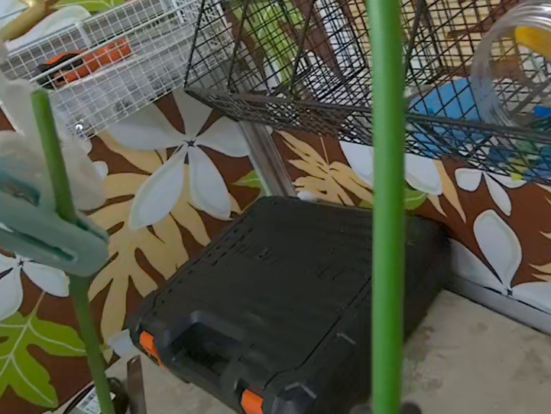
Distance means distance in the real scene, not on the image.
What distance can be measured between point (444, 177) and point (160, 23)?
46.8 centimetres

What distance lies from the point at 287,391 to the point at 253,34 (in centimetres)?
43.5

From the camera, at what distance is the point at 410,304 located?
1.877 feet

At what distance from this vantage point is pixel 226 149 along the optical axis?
91.2cm

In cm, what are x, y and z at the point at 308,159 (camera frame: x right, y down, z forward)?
(5.9, -7.4, 83.4)

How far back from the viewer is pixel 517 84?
276mm

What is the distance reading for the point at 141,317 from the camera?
737 mm

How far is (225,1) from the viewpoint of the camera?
670 mm

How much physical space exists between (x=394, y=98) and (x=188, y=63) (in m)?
0.622

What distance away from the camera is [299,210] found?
777 mm

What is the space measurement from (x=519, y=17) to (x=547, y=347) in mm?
376

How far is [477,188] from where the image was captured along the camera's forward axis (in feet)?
1.731

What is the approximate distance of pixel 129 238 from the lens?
865mm

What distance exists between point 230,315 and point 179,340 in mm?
77

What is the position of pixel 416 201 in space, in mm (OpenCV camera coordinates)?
(183, -7, 643)

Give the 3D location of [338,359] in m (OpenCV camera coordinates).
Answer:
(0.066, 0.135, 0.518)

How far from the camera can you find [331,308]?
0.569 metres
